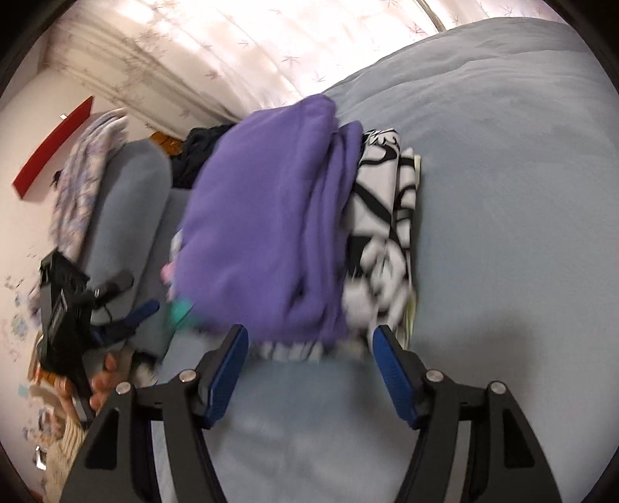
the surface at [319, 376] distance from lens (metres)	0.207
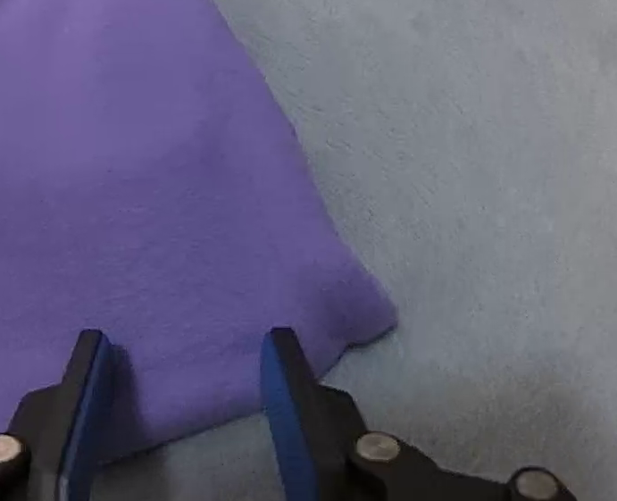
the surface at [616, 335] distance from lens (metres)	0.109
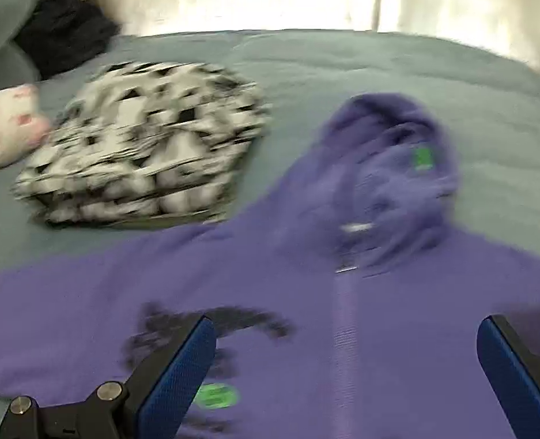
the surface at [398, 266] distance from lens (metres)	0.334
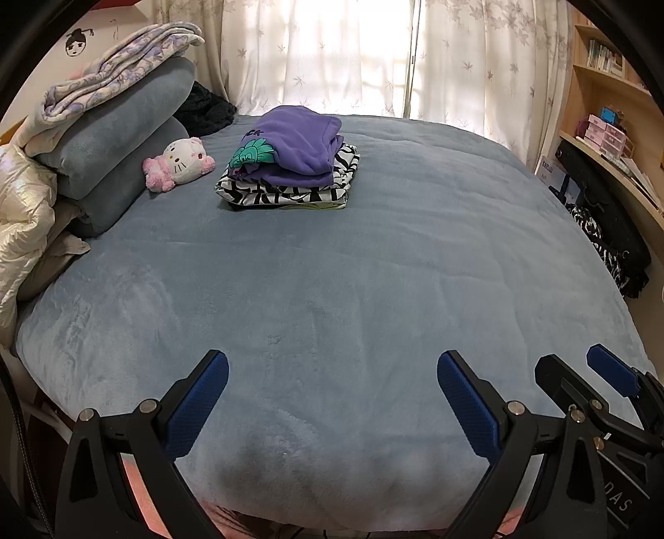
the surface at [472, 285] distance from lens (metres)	0.350
